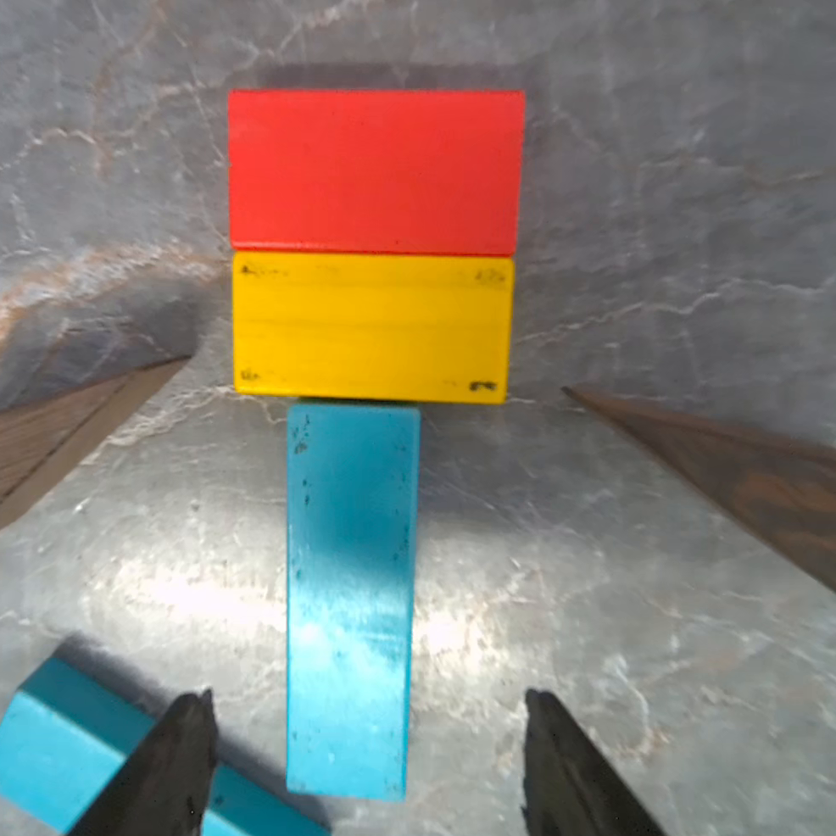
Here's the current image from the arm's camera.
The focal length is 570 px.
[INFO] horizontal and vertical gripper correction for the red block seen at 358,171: Left by 0in, then up by 3in.
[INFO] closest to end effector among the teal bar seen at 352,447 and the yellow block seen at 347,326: The teal bar.
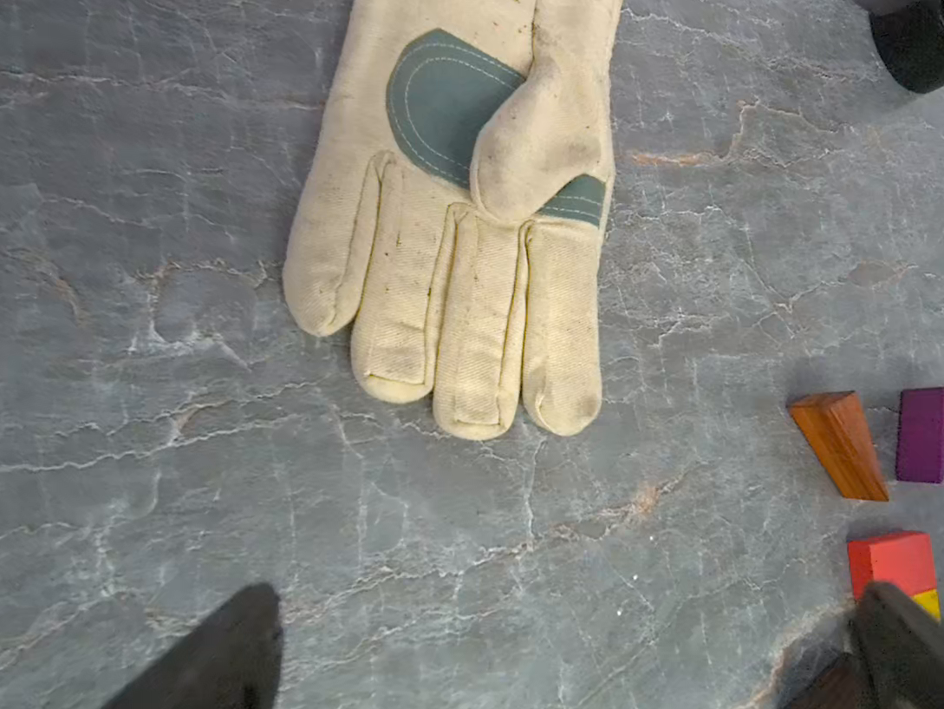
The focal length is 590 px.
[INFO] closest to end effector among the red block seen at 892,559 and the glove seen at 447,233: The glove.
